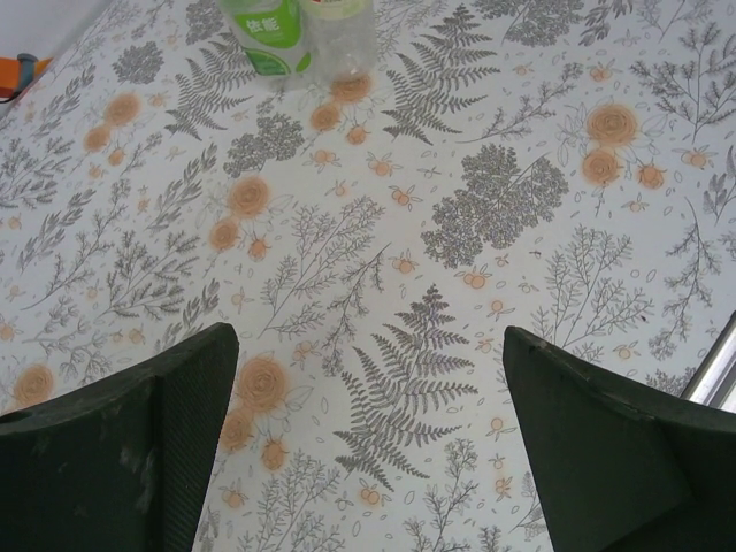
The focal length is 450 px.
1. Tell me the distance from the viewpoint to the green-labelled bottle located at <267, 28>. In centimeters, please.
37.2 cm
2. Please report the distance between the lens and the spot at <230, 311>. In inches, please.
15.5 in
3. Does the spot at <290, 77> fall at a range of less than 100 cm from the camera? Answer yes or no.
Yes
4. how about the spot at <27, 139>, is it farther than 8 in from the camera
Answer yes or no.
Yes
